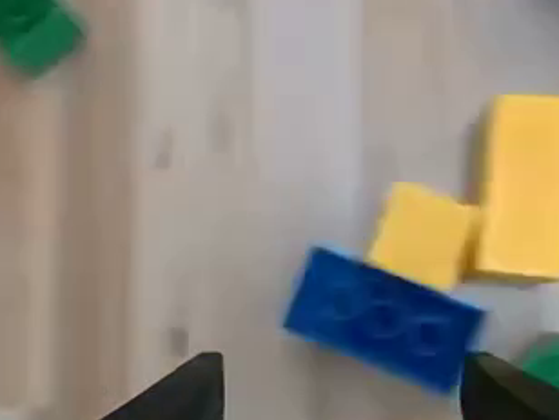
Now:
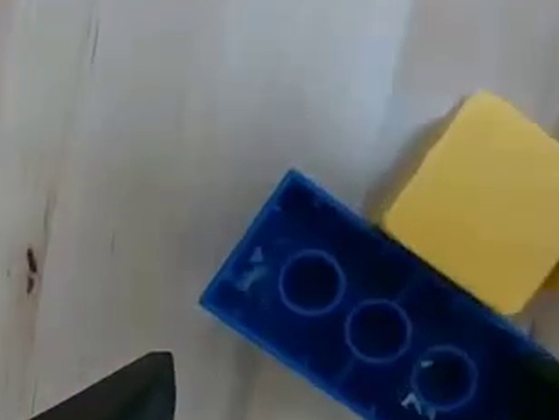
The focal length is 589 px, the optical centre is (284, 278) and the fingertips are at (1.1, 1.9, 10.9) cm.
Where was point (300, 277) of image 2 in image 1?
[334, 300]
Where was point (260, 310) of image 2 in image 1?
[315, 322]
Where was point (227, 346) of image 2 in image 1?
[301, 354]
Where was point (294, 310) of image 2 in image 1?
[335, 318]
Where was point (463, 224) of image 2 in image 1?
[409, 250]
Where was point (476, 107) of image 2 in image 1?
[399, 192]
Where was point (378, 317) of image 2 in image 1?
[381, 310]
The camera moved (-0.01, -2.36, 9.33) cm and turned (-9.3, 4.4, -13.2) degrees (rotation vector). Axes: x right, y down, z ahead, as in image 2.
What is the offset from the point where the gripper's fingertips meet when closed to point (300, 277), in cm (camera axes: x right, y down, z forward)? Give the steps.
Same point in image 1: (334, 300)
Lens distortion: small
Without the rotation = (334, 300) rotated by (9.3, -4.4, 13.2) degrees = (294, 211)
Parallax in y = 211 - 277 = -66 px
Pixels from centre = 211 - 278 = -67 px
Depth = (focal length * move down - pixels from centre * move ahead) / parallax = (589 * (-2.36) - (-67) * 9.33) / (-66) = (-1390.04 - (-625.11)) / (-66) = -764.93 / (-66) = 11.6 cm
Right of the camera = (x - centre x) * depth / focal length = (300 - 284) * 11.6 / 589 = 0.3 cm
Down from the camera = (y - centre y) * depth / focal length = (277 - 278) * 11.6 / 589 = 0.0 cm
Offset = (right, down, depth) - fingertips = (0.3, 0.0, 11.6) - (1.1, 1.9, 10.9) = (-0.8, -1.9, 0.7) cm
Would the fingertips close on that exact spot? maybe
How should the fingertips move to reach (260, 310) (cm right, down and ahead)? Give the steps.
Same point in image 1: (315, 322)
Lens distortion: small
Without the rotation = (315, 322) rotated by (9.3, -4.4, 13.2) degrees = (270, 228)
Parallax in y = 228 - 310 = -82 px
Pixels from centre = 228 - 278 = -50 px
Depth = (focal length * move down - pixels from centre * move ahead) / parallax = (589 * (-2.36) - (-50) * 9.33) / (-82) = (-1390.04 - (-466.5)) / (-82) = -923.54 / (-82) = 11.3 cm
Right of the camera = (x - centre x) * depth / focal length = (260 - 284) * 11.3 / 589 = -0.5 cm
Down from the camera = (y - centre y) * depth / focal length = (310 - 278) * 11.3 / 589 = 0.6 cm
Offset = (right, down, depth) - fingertips = (-0.5, 0.6, 11.3) - (1.1, 1.9, 10.9) = (-1.6, -1.3, 0.4) cm
Would the fingertips close on that exact spot? maybe
